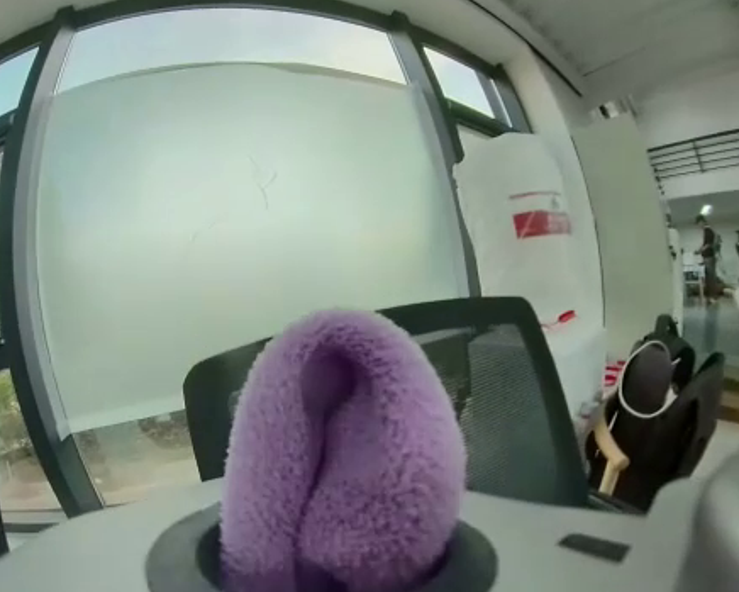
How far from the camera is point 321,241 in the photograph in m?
0.910

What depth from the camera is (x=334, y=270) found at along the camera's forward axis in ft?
3.050

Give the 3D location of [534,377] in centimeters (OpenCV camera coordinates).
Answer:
(25.8, 11.5, 36.1)

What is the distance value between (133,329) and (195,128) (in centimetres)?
72.6

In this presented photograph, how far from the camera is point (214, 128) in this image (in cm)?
73.5

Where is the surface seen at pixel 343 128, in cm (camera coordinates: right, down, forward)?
(-8.3, -70.0, 99.3)

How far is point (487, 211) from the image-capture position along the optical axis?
2.124ft

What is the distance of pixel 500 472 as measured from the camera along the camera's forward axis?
0.906 feet

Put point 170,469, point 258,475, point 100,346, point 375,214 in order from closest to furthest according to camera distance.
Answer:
1. point 258,475
2. point 100,346
3. point 170,469
4. point 375,214

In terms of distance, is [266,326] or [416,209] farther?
[416,209]

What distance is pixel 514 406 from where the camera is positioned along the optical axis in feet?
1.074

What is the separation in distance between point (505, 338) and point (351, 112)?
109.9 cm

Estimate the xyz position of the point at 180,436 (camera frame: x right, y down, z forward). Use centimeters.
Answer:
(-61.6, 45.9, 61.4)

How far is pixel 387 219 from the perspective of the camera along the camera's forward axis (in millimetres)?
1062

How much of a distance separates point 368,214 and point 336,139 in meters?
0.333

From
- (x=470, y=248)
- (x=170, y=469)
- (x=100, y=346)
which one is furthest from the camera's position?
(x=470, y=248)

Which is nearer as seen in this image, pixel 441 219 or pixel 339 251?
pixel 339 251

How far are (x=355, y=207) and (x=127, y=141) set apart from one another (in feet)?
2.815

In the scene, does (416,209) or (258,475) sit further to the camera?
(416,209)

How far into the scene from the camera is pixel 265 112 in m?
0.831

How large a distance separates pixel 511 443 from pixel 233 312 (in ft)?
2.563

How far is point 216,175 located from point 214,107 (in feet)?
0.959

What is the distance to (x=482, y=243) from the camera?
68.7 cm
